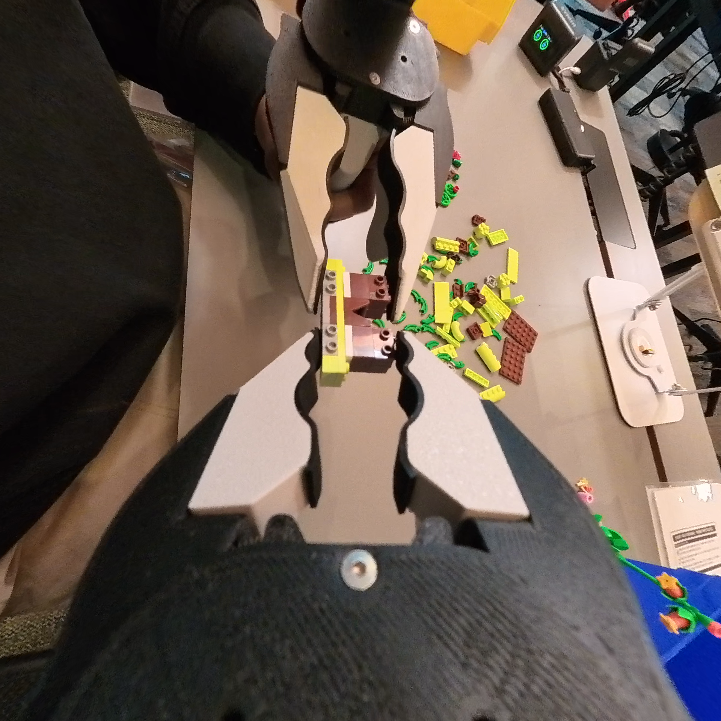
depth from camera for the worktop near (242,249)
Use centimeters. Roughly is fine. Write numbers in words.
twenty-six centimetres
depth from camera for the spot at (533,312)
Use centimeters. Roughly is fine. Write numbers in words.
thirty-nine centimetres
depth from camera for the spot at (64,275)
Use centimeters. Roughly is fine. Write numbers in words.
fifteen centimetres
depth from camera for the spot at (581,18)
Use centimeters. Roughly is fine. Write numbers in words.
two hundred fourteen centimetres
depth from camera for the spot at (99,718)
Use centimeters. Roughly is fine. Write numbers in words.
four centimetres
depth from camera for the spot at (353,377)
Use centimeters. Roughly is fine. Write numbers in words.
twenty-seven centimetres
how far between the spot at (64,275) and the worktop near (242,249)
Use centimeters. Roughly is fine. Write numbers in words.
thirteen centimetres
I need to know: is the spot at (276,453) over 4 centimetres from the camera? True or false?
true
